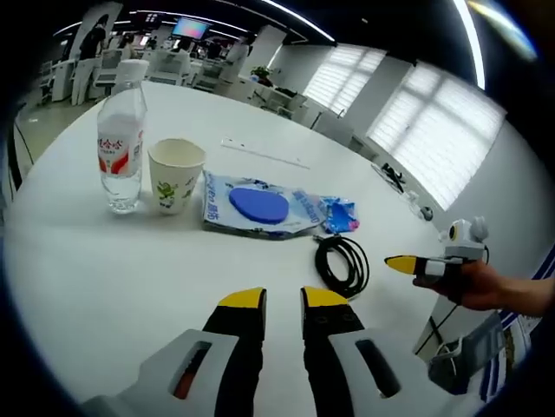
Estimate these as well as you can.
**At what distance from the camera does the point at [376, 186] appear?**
92.6 centimeters.

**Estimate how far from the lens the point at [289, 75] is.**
473.4 centimeters.

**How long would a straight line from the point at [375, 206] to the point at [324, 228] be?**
39.2 centimeters.

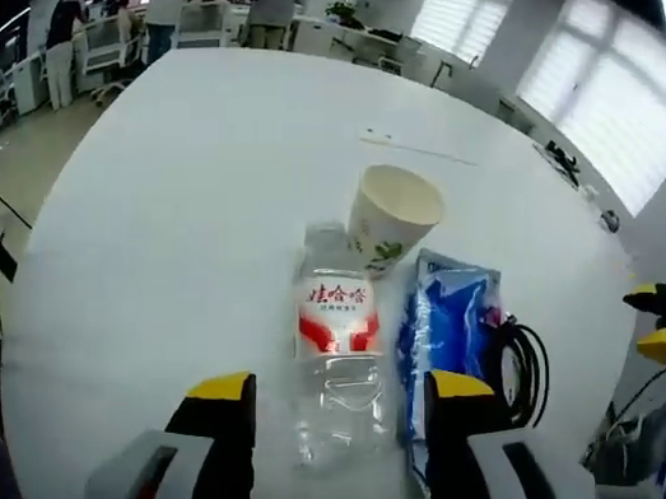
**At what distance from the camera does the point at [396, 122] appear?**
50.4 centimeters.

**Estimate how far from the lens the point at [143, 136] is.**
28.2 centimeters.

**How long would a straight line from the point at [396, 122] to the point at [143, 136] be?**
46.4 centimeters.

